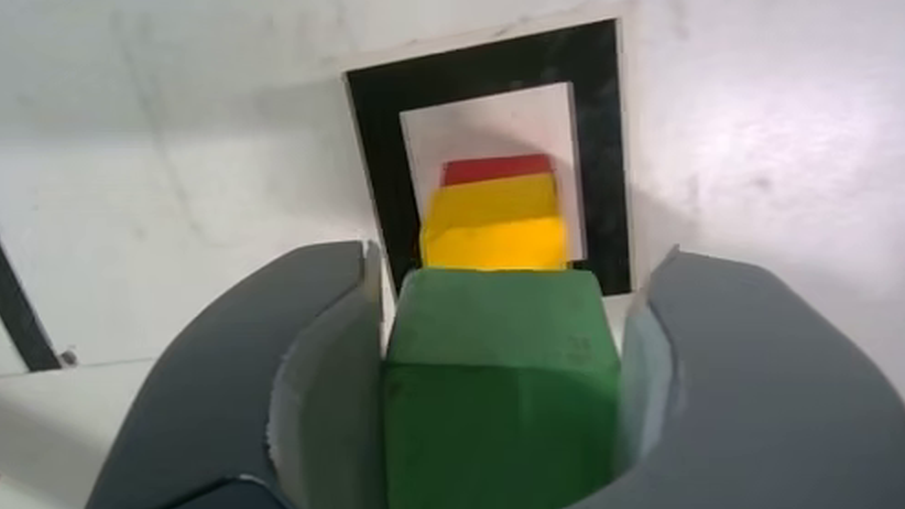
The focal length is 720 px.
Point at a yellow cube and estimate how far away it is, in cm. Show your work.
Location: (493, 224)
Endpoints: (423, 224), (560, 221)
Span in pixels = sqrt((560 - 423)**2 + (224 - 221)**2) = 137 px
True span ~ 4.2 cm
Depth = focal length * true span / span in pixels = 720 * 4.2 / 137 = 22.1 cm
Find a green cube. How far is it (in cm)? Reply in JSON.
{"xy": [502, 444], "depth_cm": 11.3}
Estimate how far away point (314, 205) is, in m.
0.291
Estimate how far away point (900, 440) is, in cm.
6.7
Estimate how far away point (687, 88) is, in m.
0.251
